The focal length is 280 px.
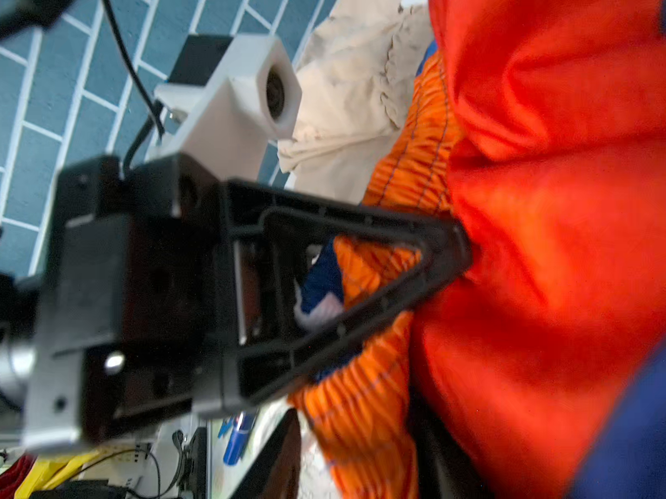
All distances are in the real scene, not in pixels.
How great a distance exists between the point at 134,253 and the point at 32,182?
48.9cm

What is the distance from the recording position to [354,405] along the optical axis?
0.082 metres

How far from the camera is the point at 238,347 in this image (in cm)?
8.6

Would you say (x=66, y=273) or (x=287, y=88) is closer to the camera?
(x=66, y=273)

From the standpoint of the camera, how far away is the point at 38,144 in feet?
1.295

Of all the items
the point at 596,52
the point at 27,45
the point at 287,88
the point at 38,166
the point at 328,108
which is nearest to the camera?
the point at 596,52

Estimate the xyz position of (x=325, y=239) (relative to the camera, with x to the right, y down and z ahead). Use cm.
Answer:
(-0.2, -0.3, 11.4)

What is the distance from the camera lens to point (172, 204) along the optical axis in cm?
8.8

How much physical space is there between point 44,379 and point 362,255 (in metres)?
0.091

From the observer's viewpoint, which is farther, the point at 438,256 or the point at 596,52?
the point at 438,256

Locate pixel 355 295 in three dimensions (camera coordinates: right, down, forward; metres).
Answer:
(0.009, 0.016, 0.103)

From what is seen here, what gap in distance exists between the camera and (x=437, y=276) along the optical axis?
8.9 cm

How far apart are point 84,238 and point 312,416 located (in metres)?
0.081

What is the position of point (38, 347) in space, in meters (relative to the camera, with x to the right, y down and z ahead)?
(-0.073, 0.023, 0.075)

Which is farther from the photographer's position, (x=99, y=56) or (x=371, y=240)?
(x=99, y=56)

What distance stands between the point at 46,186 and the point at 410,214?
0.533 m

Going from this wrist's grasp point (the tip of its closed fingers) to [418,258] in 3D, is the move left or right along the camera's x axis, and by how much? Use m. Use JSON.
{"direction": "right", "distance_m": 0.024}

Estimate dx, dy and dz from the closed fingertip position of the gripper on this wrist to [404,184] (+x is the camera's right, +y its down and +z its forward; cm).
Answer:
(2.3, -7.8, 1.9)

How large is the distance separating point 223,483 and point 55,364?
294 millimetres

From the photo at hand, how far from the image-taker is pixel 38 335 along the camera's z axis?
7.6 cm

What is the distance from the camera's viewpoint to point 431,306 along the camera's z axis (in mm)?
93

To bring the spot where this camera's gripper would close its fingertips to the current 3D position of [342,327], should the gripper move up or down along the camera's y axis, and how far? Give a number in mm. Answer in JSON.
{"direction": "up", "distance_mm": 30}

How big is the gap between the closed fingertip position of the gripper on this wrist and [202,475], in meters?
0.328

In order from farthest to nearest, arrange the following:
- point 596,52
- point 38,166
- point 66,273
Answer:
point 38,166 → point 66,273 → point 596,52

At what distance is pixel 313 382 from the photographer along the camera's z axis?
0.305 feet

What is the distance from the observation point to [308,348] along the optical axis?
9.0 centimetres
